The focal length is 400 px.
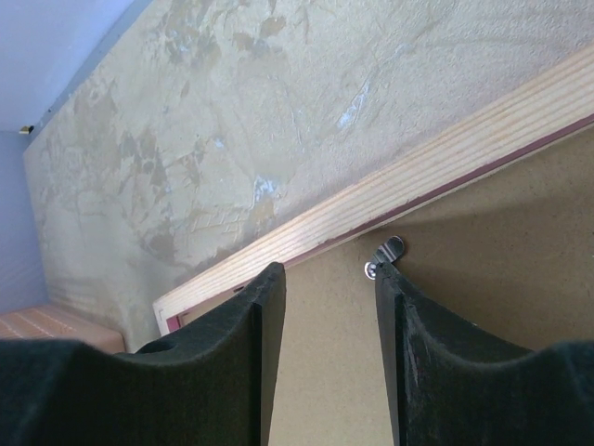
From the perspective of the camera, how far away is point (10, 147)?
1.983 ft

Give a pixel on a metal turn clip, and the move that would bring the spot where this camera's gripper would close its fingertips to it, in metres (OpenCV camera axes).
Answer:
[389, 249], offset (0.023, -0.008, 0.004)

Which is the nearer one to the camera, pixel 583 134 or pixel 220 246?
pixel 583 134

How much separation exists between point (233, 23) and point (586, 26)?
0.536 feet

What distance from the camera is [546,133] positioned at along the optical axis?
111 mm

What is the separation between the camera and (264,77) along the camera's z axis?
0.654 feet

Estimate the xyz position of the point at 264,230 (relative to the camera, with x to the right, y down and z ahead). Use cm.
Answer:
(-1.6, 0.4, 21.5)

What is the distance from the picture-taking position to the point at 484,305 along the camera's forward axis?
128mm

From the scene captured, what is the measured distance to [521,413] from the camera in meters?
0.041

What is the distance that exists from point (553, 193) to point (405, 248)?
0.054 metres

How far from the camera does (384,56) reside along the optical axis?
0.149 meters

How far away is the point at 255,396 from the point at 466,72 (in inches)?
4.53

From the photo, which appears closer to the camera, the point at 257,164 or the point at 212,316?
the point at 212,316

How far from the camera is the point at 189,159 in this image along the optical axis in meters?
0.261

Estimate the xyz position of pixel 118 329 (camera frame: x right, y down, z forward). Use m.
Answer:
(-0.171, 0.103, 0.402)

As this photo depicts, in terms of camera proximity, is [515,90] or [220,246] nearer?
[515,90]

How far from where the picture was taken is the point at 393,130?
0.491 feet
